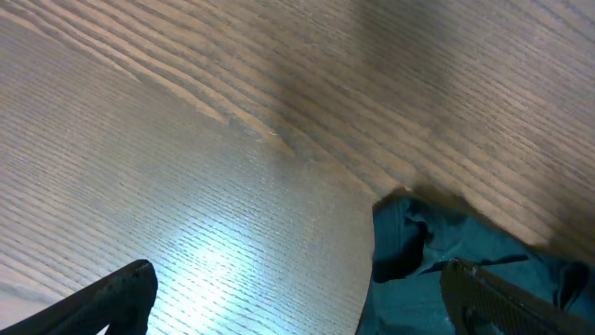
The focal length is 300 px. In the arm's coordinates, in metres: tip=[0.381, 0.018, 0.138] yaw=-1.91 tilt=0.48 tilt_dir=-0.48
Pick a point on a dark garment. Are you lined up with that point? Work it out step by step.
Dark garment: pixel (426, 234)
Where the gripper would land: (285, 213)
Error right in the image ≈ 0.105 m
Error up in the image ≈ -0.012 m
Image right, in the arm's axes = (cos(yaw), sin(yaw)) = (cos(-1.91), sin(-1.91)) = (-0.333, -0.943)
Image up, in the arm's axes = (-sin(yaw), cos(yaw)) = (0.943, -0.333)
Move = error right × image right + error up × image up = 0.105 × (-0.333, -0.943) + (-0.012) × (0.943, -0.333) = (-0.046, -0.095) m
Goal = tip + move = (0.381, 0.018) + (-0.046, -0.095) = (0.335, -0.077) m
Distance to move = √((-0.046)² + (-0.095)²) = 0.106 m
Lined up (within 0.02 m)? 0.106 ≥ 0.02, so no
